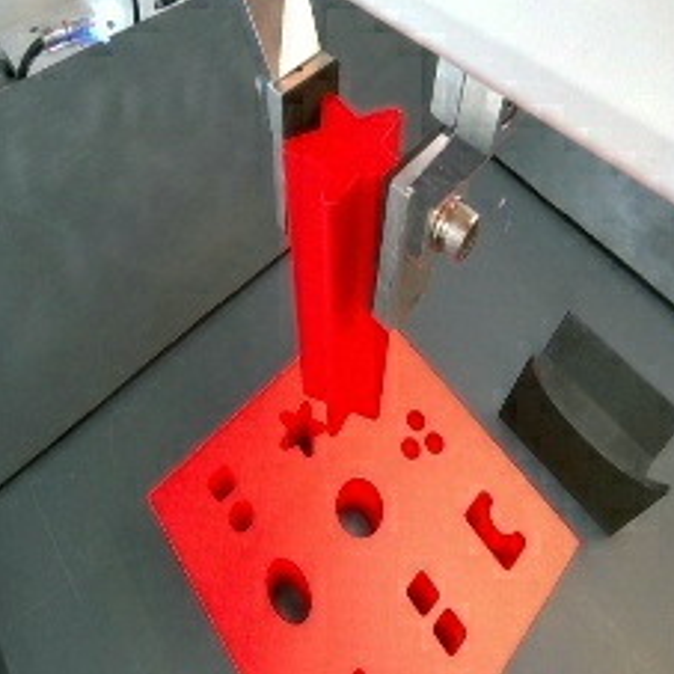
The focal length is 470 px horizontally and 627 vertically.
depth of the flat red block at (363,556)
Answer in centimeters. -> approximately 33.1 cm
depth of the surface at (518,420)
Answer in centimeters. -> approximately 42.7 cm
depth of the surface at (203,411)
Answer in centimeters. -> approximately 42.6 cm
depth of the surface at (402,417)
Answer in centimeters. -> approximately 38.2 cm
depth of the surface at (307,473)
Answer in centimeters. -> approximately 35.4 cm
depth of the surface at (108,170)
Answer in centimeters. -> approximately 40.4 cm
